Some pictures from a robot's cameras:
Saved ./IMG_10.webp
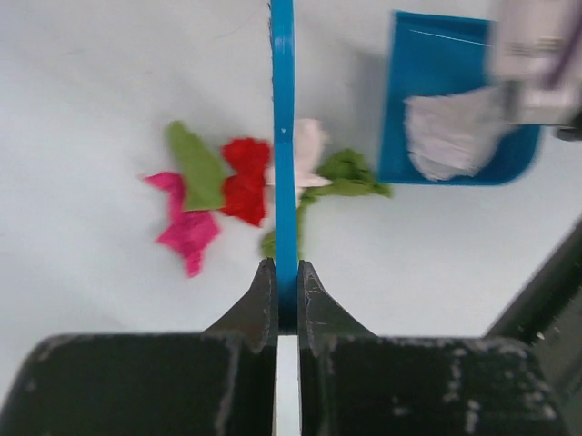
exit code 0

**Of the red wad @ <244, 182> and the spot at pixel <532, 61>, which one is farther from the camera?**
red wad @ <244, 182>

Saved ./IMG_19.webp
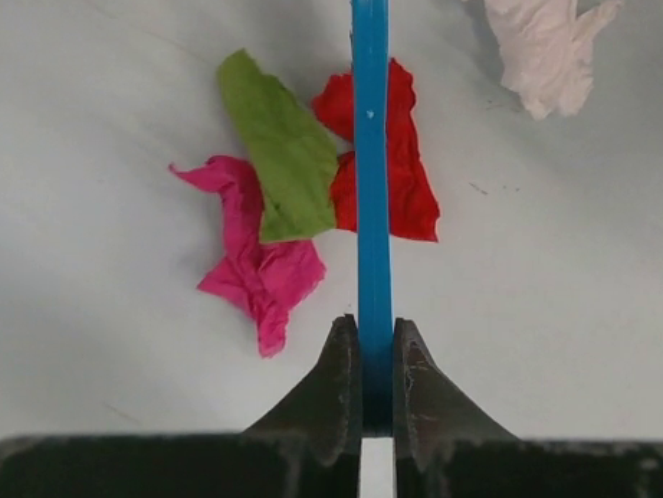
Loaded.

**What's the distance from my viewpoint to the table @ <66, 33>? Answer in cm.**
26.9

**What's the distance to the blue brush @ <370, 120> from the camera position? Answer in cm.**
13.0

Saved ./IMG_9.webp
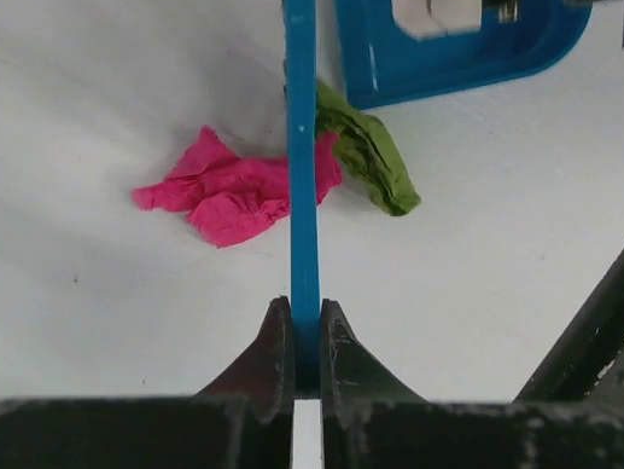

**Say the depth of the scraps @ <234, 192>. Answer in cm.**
25.2

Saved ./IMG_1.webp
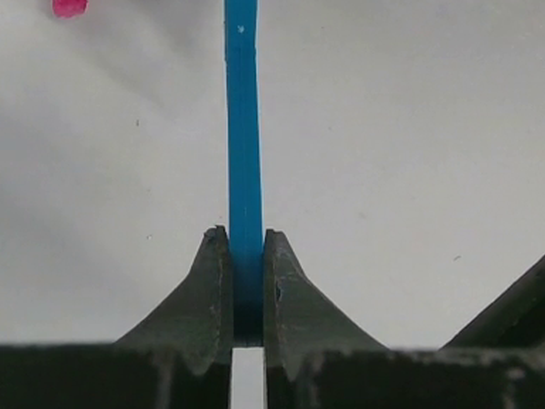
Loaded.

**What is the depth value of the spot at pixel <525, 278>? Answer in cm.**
32.2

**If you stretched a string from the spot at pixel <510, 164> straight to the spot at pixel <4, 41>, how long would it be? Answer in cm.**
25.8

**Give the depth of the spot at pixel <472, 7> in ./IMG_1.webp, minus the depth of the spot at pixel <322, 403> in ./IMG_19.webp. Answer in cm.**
17.1

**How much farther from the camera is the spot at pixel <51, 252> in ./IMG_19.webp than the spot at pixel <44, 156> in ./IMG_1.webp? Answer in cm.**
4.1

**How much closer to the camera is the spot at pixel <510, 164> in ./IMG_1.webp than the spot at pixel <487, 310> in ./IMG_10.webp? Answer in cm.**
5.5

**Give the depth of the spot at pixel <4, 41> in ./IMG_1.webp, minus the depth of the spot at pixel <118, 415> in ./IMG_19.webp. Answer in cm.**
-9.4

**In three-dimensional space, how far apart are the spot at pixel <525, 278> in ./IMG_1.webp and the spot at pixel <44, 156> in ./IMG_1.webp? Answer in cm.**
27.1

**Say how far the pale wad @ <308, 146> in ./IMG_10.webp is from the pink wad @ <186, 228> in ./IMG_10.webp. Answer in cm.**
14.0

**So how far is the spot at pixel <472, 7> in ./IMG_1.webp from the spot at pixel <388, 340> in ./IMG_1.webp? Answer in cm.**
18.8

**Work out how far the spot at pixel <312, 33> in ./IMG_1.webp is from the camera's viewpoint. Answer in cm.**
25.6

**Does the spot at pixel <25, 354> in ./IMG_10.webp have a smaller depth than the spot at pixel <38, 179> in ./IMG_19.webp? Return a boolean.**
False

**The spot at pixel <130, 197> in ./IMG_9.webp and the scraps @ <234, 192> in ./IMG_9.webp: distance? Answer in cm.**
5.5

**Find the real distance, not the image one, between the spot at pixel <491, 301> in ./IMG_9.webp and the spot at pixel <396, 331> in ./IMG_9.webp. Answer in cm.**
6.2

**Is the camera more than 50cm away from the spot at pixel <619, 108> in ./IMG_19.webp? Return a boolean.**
False

